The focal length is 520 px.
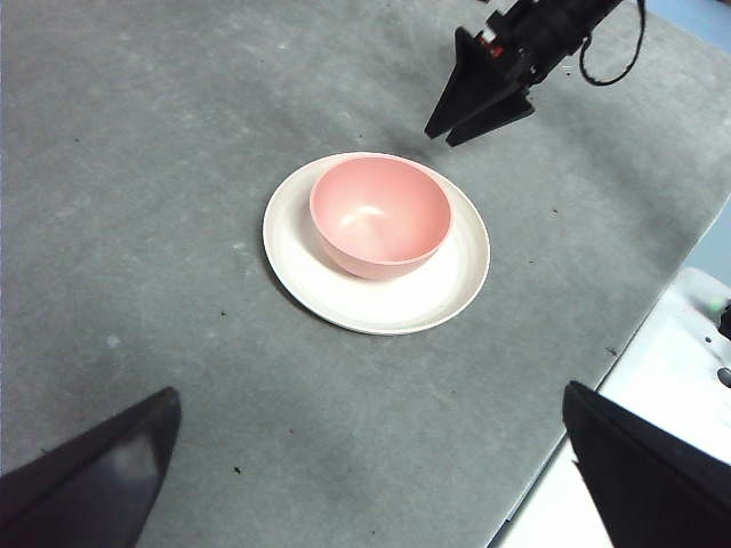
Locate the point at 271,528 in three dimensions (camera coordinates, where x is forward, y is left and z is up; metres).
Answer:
(0.333, 0.066, -0.162)

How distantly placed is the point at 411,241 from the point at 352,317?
9.7 centimetres

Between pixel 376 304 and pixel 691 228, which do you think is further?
pixel 691 228

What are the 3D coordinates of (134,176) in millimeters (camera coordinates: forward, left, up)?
(479, 220, 91)

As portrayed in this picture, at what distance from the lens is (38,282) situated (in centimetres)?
40.5

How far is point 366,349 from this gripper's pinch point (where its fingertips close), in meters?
0.29

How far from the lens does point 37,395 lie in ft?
1.17

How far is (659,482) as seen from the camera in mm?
86

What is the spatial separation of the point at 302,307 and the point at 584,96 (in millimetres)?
481

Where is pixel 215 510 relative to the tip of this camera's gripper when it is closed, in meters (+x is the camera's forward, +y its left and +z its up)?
(0.211, 0.103, -0.122)

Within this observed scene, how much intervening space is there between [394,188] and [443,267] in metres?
0.09

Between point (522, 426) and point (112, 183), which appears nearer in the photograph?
point (522, 426)

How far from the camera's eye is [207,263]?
43.8cm

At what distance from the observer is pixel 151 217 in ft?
1.50

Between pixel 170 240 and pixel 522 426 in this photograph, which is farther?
pixel 170 240

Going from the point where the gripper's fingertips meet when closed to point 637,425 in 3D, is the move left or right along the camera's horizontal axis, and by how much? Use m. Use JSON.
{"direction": "right", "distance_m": 0.049}

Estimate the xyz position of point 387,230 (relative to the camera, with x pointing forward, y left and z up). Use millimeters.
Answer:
(482, -13, 42)

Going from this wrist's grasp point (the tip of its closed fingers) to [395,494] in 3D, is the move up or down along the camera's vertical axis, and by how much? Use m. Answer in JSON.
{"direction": "down", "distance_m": 0.121}

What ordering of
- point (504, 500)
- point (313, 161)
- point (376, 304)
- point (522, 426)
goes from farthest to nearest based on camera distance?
point (313, 161)
point (376, 304)
point (522, 426)
point (504, 500)

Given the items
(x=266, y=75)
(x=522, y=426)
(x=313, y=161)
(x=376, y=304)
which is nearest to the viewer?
(x=522, y=426)

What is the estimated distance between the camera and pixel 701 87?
728 millimetres

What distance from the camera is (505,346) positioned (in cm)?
43.8

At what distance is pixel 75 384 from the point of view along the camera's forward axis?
0.36 metres

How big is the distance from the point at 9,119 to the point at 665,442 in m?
0.59

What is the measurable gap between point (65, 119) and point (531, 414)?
506 mm

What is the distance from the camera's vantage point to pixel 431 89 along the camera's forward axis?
0.63 m

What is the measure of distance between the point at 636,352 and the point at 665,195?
0.23 metres
